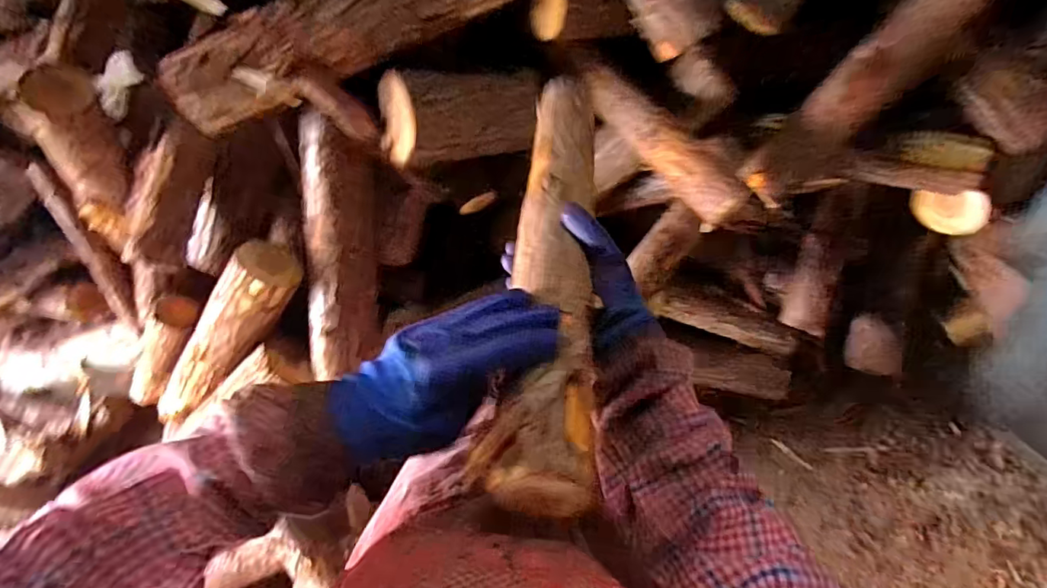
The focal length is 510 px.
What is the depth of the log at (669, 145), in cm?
75.3
